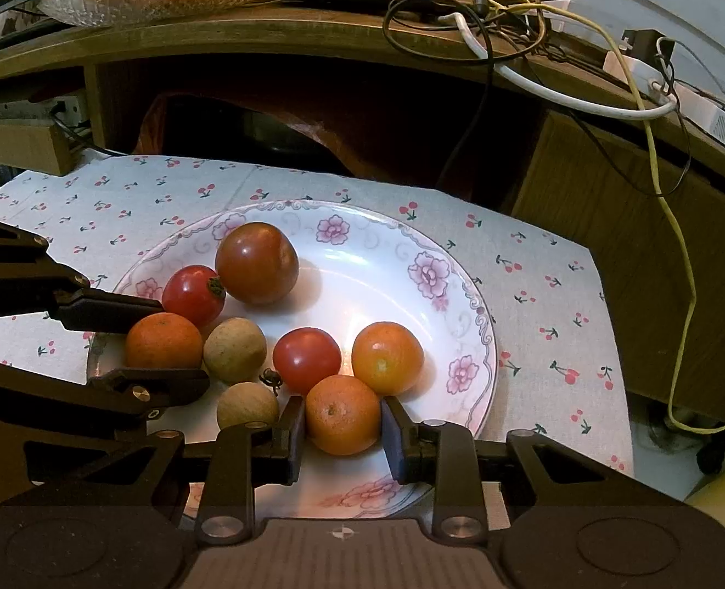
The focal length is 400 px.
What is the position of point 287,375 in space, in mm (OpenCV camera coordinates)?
(-31, 33, 162)

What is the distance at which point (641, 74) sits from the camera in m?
0.29

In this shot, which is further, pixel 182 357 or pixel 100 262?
pixel 100 262

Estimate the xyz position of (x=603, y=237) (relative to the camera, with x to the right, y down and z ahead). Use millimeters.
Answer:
(191, -46, 281)

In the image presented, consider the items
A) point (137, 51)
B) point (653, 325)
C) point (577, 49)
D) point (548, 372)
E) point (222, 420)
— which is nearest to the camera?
point (222, 420)

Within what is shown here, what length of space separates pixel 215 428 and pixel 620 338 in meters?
0.35

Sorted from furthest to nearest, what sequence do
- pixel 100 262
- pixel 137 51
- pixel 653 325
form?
pixel 653 325, pixel 137 51, pixel 100 262

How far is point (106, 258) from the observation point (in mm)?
235

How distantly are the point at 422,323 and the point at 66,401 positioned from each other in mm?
161

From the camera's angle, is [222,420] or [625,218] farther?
[625,218]

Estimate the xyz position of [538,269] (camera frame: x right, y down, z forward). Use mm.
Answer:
(119, -18, 258)

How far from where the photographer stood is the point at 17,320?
0.625 feet

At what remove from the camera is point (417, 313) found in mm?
206

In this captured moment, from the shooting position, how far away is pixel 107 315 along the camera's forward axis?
14.6 centimetres

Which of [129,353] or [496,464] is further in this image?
[129,353]

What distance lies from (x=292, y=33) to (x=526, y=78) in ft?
0.51

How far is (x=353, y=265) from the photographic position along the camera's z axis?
228 mm

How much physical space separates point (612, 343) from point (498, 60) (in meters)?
0.19

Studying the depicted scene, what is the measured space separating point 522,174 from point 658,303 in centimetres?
16.9

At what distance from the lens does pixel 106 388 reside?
0.11 metres

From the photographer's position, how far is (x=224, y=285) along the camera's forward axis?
7.45 inches

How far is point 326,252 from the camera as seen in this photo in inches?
9.16

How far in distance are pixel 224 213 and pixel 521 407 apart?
0.19 metres
